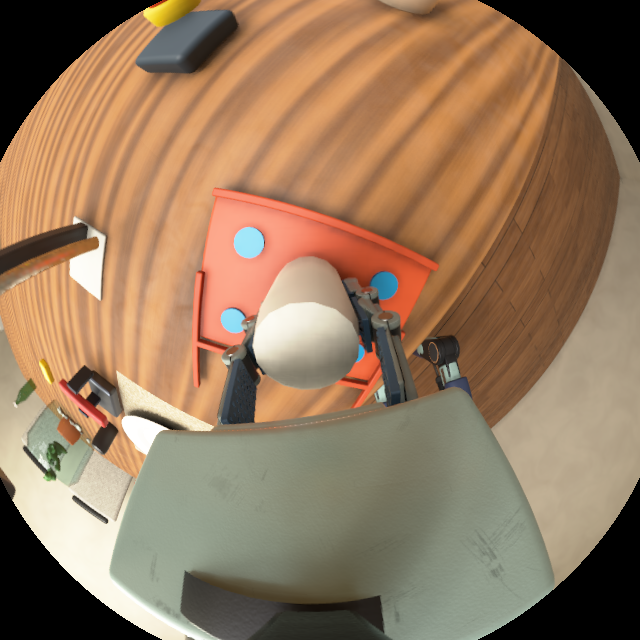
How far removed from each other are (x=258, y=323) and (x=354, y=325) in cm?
4.7

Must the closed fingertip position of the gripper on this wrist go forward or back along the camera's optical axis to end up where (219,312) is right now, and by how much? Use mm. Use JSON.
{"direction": "forward", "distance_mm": 36}

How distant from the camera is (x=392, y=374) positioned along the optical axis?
76 millimetres

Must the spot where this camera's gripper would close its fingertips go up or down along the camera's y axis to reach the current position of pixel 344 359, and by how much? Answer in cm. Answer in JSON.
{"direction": "down", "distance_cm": 2.6}

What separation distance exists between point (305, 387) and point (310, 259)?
0.10 meters

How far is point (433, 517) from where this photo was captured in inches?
0.81

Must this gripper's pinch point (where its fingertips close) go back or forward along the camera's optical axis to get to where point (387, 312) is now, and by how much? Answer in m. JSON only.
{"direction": "back", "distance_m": 0.058}

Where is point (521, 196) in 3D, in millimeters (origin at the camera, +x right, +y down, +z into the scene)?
(1277, -783, 765)

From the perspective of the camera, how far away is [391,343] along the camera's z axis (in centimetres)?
9.2

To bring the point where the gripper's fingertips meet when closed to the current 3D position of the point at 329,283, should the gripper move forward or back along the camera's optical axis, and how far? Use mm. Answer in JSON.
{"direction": "back", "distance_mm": 52}

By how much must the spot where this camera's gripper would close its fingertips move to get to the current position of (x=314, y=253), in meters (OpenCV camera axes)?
(0.002, -0.051, 0.013)

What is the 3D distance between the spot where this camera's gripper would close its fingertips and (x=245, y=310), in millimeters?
76

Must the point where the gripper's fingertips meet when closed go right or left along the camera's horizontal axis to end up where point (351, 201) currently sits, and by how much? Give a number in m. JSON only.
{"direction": "right", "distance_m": 0.035}

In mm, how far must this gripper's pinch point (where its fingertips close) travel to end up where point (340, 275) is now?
48

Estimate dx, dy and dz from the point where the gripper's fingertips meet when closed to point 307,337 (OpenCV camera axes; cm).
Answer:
(0.1, 1.5, -7.4)

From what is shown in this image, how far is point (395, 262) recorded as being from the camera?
18.9 centimetres

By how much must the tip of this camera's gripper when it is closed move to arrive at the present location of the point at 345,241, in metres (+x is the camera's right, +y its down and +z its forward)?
(0.029, -0.062, 0.009)

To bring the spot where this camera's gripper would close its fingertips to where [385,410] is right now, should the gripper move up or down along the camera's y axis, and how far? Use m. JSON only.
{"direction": "down", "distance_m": 0.028}

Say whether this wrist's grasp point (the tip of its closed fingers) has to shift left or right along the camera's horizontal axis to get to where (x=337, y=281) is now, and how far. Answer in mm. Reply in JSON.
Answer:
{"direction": "right", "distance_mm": 18}

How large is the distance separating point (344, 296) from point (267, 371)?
5.8 cm
